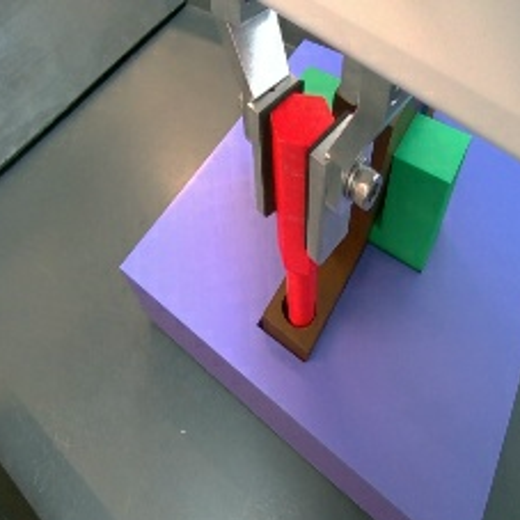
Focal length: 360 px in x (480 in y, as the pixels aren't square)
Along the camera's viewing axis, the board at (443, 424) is 0.18 m out.
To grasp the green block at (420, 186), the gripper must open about 0.03 m.
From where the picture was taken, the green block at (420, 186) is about 0.18 m away.
